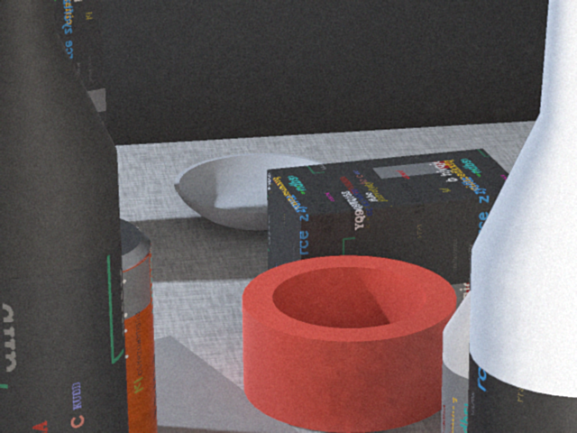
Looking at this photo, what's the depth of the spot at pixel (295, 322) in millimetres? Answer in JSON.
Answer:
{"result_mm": 1023}
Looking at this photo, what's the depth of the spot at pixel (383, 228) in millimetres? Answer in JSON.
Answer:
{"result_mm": 1110}
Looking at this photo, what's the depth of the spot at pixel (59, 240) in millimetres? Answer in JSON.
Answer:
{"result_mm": 814}
